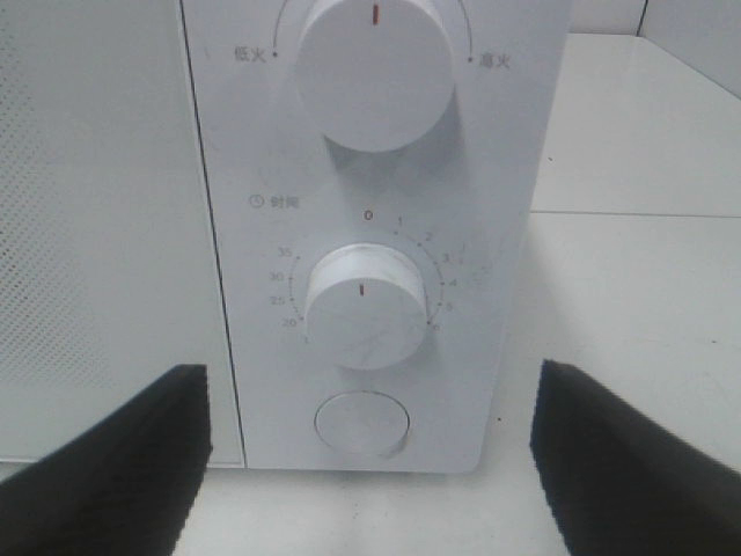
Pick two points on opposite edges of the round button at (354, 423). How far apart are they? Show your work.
True size ≈ 3.7 cm
Edge pixels: (314, 423), (409, 423)
Size in the image = 409 − 314 = 95 px
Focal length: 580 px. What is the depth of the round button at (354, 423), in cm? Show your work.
Distance from the camera = focal length × true size / size in the image = 580 × 3.7 / 95 = 22.6 cm
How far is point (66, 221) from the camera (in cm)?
18.0
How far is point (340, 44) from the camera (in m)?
0.132
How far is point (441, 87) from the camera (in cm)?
13.8
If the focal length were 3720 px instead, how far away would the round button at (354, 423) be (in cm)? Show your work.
Distance from the camera = focal length × true size / size in the image = 3720 × 3.7 / 95 = 144.9 cm
